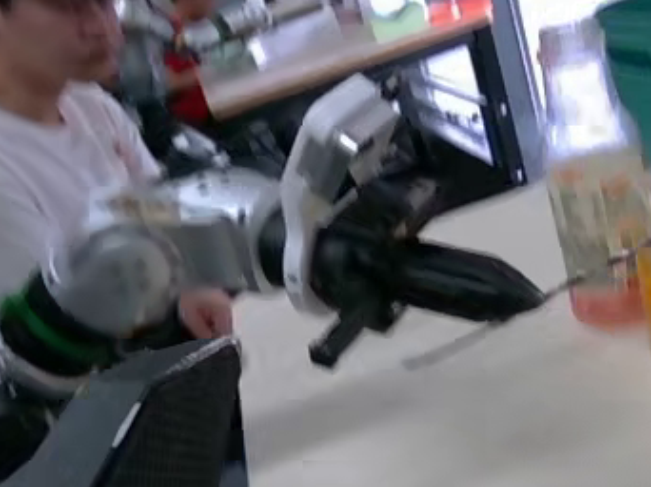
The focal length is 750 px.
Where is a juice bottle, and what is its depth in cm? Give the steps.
Location: (596, 166)
Opposite edges: (584, 22), (606, 327)
Apparent size = √((606 - 584)² + (327 - 22)²) = 306 px
True size ≈ 19.0 cm
Depth = focal length × true size / apparent size = 750 × 19.0 / 306 = 46.6 cm
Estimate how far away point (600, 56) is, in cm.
43.2
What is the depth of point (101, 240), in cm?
38.6
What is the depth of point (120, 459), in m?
0.07
